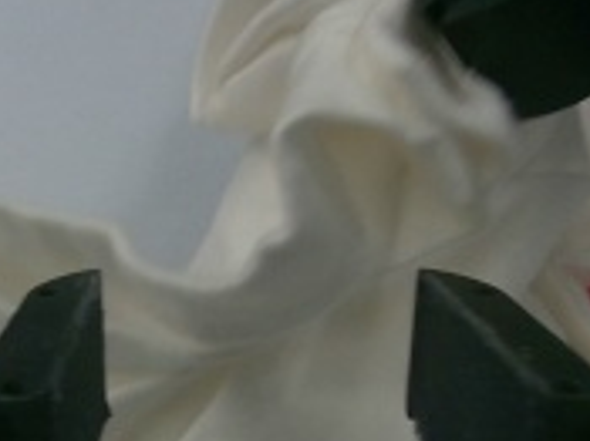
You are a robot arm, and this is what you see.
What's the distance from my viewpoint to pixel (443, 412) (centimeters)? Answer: 8.8cm
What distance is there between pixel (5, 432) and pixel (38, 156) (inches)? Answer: 8.1in
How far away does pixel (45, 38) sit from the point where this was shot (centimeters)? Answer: 30.7cm
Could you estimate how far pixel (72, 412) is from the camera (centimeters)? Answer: 7.5cm
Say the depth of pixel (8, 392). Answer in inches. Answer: 2.7in
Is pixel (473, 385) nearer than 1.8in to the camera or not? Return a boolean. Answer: False
